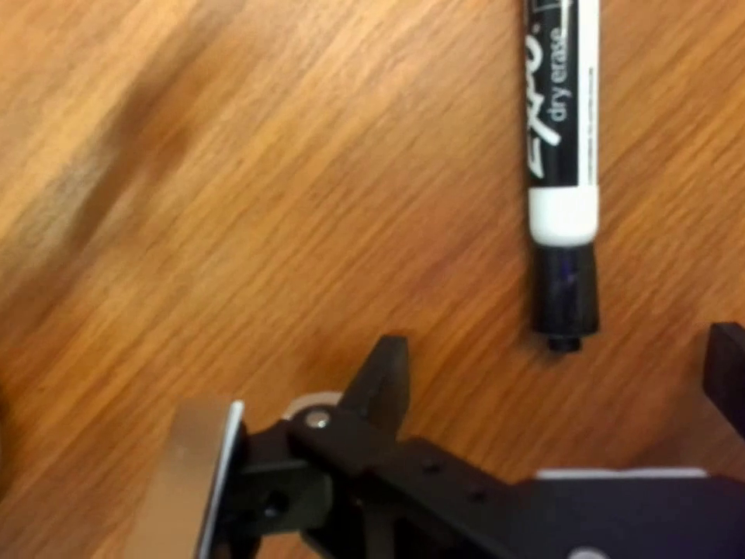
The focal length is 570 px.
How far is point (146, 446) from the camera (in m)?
0.15
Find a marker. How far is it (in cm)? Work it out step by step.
Location: (562, 140)
Opposite edges: (526, 176), (597, 176)
Apparent span = 597 - 526 = 71 px
Physical span ≈ 1.8 cm
Distance from the camera = focal length * physical span / apparent span = 570 * 1.8 / 71 = 14.5 cm
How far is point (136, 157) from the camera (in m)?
0.14
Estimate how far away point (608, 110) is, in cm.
15.2
